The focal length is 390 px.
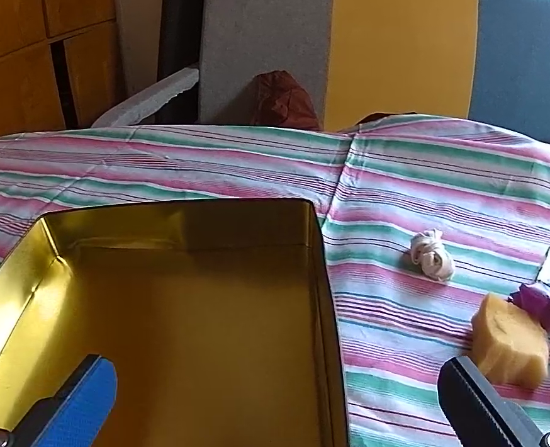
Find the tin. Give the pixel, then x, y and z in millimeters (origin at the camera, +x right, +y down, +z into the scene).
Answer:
(179, 307), at (-80, 70, 311)

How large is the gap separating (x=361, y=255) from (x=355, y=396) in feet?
0.491

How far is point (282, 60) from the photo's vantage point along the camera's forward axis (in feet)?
3.231

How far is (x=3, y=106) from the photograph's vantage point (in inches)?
35.33

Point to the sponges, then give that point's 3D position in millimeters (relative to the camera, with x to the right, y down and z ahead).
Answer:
(516, 345), at (171, 84, 226)

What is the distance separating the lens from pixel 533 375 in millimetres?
224

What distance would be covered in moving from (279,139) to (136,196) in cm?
22.1

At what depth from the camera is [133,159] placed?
0.542 metres

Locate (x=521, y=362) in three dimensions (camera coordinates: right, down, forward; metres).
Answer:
(0.178, 0.098, 0.224)

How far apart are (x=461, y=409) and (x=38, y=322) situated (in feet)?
1.104

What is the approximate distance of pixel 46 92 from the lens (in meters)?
1.061

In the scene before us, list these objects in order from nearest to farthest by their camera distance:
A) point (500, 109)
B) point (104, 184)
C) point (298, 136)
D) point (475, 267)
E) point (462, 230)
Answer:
point (475, 267), point (462, 230), point (104, 184), point (298, 136), point (500, 109)

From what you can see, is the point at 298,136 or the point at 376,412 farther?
the point at 298,136

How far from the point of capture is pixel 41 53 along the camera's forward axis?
3.240ft

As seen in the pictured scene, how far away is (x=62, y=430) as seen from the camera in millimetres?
74

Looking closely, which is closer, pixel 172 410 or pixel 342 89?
pixel 172 410

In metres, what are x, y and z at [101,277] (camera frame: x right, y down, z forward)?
(-0.166, 0.050, 0.340)

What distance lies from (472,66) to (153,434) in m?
1.003

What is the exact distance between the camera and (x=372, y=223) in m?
0.398
